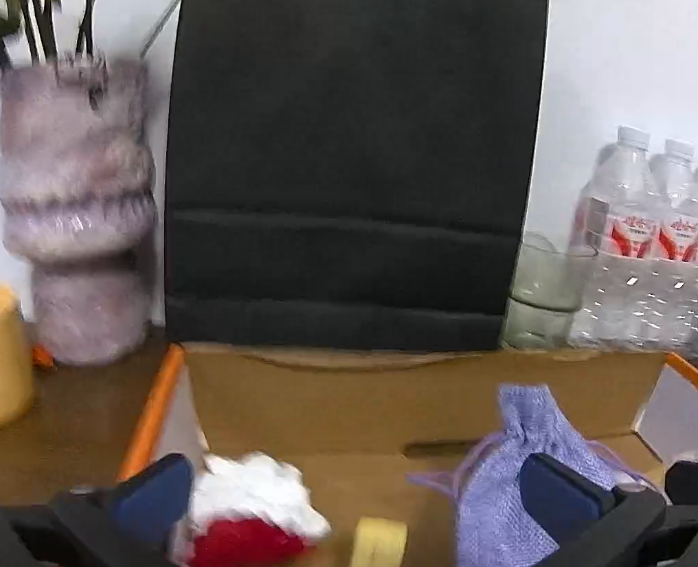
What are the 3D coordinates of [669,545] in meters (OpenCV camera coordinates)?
(0.060, 0.047, 0.073)

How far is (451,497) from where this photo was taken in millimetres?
272

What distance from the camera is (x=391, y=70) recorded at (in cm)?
32.5

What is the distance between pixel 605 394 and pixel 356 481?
182 mm

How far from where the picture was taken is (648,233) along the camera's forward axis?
42.7cm

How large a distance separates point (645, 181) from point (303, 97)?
0.328 meters

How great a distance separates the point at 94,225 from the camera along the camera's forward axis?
33.8 centimetres

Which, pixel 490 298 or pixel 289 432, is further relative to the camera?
pixel 490 298

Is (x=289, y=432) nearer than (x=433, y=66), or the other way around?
(x=289, y=432)

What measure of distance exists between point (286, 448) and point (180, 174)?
0.195 metres

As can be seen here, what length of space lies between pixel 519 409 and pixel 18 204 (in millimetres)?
355

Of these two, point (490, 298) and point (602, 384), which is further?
point (490, 298)

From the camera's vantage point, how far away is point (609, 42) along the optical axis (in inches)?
16.50

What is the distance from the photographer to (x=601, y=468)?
0.205 m

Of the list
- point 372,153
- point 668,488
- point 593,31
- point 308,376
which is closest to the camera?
point 668,488

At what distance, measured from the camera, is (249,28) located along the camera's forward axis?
0.312 metres

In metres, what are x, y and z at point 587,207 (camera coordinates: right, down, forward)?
(0.231, -0.078, 0.458)

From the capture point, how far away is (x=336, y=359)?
0.286m

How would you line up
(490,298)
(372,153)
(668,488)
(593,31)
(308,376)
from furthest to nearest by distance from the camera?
(593,31), (490,298), (372,153), (308,376), (668,488)

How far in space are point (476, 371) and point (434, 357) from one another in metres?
0.029

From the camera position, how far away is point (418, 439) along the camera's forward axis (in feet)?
1.013

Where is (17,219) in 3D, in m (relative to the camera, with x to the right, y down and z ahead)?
(-0.248, -0.053, 0.326)

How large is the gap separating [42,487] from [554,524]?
0.274m
